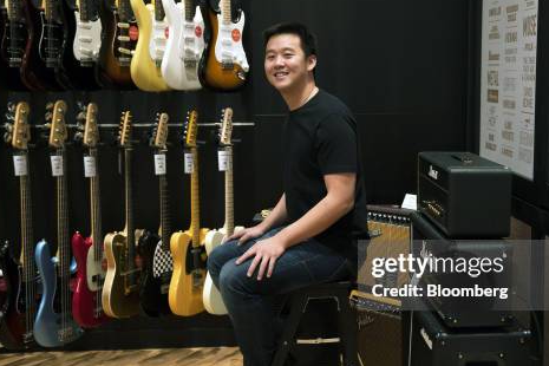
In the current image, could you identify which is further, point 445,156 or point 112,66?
point 112,66

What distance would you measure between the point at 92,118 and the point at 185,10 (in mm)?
659

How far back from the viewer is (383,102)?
4097 mm

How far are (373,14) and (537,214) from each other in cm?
139

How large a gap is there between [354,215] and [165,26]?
1.49 m

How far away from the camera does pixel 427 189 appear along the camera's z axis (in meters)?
2.90

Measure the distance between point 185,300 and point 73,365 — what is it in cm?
63

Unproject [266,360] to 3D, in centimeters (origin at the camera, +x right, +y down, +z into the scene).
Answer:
(-3, 62, 297)

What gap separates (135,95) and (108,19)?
1.29 ft

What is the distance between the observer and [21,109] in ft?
12.8

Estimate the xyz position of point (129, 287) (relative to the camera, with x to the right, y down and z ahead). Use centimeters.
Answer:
(-68, 49, 398)

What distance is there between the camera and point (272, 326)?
2928mm

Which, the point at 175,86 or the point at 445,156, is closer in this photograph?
the point at 445,156

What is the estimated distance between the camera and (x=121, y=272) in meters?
3.96

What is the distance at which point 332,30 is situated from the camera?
13.3ft

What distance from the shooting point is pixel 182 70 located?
3902 mm

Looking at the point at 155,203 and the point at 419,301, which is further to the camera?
the point at 155,203

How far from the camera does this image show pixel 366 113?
4.10m

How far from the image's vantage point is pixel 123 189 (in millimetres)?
4212

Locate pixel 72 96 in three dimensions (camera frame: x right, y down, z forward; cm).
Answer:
(-98, -42, 415)

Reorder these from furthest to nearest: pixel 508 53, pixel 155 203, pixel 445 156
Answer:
1. pixel 155 203
2. pixel 508 53
3. pixel 445 156

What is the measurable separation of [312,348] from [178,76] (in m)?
1.47

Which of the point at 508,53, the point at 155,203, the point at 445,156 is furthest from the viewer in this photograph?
the point at 155,203
